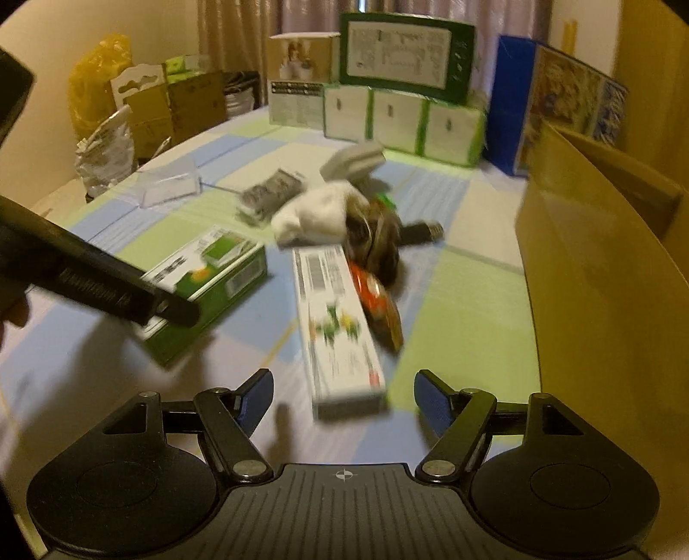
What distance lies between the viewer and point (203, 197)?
35.4 cm

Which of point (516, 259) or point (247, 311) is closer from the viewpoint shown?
point (247, 311)

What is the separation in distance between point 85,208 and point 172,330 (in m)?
0.359

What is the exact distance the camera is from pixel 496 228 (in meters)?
0.320

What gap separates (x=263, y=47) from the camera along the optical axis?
4.045 ft

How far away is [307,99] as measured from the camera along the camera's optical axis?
49.2 centimetres

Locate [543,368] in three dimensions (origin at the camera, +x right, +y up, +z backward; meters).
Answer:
(0.137, -0.048, -0.187)

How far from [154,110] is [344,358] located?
125.4cm

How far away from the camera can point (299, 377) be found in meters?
0.192

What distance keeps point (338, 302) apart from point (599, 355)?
6.03 inches

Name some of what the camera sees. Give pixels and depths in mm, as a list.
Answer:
- open cardboard box (603, 259): 129 mm

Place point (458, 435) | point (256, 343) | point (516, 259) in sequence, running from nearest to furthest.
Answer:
point (458, 435), point (256, 343), point (516, 259)

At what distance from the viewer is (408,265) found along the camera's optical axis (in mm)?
272

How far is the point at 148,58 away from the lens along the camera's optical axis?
46.28 inches

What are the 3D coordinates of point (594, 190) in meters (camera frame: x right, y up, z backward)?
(0.148, 0.064, -0.140)

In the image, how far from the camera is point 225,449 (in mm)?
64

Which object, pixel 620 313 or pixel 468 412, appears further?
pixel 620 313

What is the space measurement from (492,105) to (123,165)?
1.166 meters
